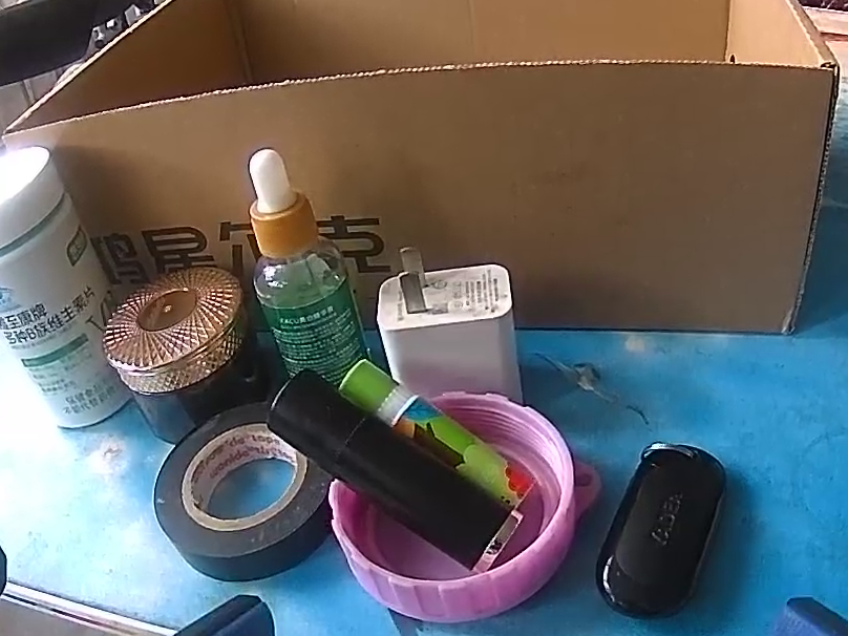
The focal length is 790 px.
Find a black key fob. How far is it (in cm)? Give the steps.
Position in the image: (663, 531)
Edge pixels: (614, 516), (708, 546)
Size in the image = sqrt((708 - 614)**2 + (546 - 516)**2) = 99 px
True size ~ 3.0 cm
Depth = focal length * true size / size in the image = 790 * 3.0 / 99 = 23.9 cm
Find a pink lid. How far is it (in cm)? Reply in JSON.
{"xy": [483, 597], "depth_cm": 22.2}
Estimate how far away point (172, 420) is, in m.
0.284
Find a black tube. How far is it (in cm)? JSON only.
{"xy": [396, 468], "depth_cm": 22.8}
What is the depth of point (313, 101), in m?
0.246
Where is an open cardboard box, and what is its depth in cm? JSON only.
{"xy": [511, 190], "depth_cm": 26.9}
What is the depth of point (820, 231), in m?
0.358
